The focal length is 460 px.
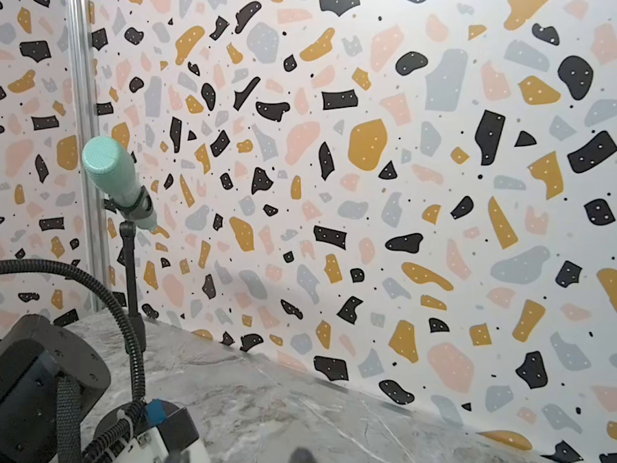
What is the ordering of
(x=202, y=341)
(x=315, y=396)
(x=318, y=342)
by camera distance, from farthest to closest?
(x=202, y=341), (x=318, y=342), (x=315, y=396)

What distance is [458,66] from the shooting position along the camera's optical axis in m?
0.582

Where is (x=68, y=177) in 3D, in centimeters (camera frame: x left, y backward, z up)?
(49.0, -87.2, 10.2)

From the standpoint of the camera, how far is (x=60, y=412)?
0.254m

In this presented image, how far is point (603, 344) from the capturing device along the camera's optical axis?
57.0 centimetres

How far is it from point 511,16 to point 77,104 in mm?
756

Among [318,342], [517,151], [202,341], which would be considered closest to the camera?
[517,151]

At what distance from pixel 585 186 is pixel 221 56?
521mm

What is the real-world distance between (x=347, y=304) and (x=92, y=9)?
702 millimetres

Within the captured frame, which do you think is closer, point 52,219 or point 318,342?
point 318,342

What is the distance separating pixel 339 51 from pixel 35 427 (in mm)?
553

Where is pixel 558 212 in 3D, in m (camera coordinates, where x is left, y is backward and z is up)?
(-0.272, -0.565, 0.021)

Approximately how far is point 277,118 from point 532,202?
1.157 ft

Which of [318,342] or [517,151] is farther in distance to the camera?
[318,342]

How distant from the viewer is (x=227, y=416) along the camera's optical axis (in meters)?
0.613

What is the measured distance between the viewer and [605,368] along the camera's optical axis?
1.882 ft

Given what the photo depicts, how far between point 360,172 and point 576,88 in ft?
0.834

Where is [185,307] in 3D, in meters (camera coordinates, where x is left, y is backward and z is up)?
(0.241, -0.866, -0.135)

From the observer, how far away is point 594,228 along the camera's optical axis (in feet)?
1.816

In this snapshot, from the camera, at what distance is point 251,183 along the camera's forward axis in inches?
29.37

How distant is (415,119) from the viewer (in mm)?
615

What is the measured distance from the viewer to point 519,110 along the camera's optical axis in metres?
0.563

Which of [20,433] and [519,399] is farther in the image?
[519,399]
